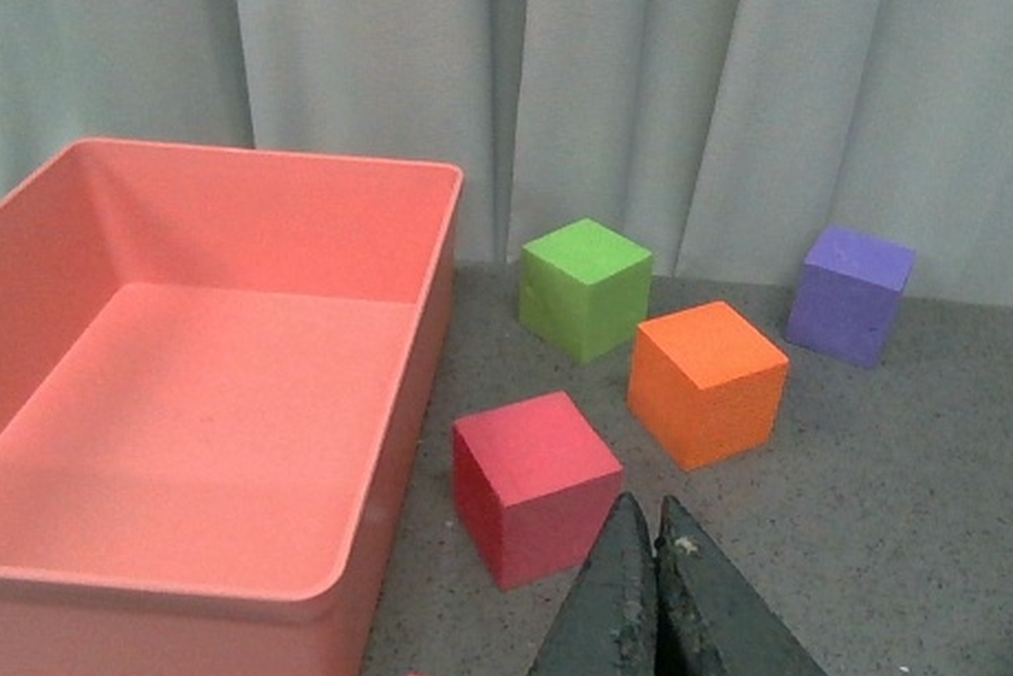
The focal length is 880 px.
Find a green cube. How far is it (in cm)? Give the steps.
Position in the image: (586, 278)
Opposite edges: (547, 338), (616, 233)
Size in the image = √((616 - 547)² + (338 - 233)²) = 126 px
True size ≈ 8.2 cm
Depth = focal length · true size / size in the image = 880 · 8.2 / 126 = 57.3 cm
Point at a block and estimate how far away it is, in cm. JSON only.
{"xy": [710, 377], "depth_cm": 46.2}
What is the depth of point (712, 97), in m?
0.59
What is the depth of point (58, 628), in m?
0.30
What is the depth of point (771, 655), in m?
0.07
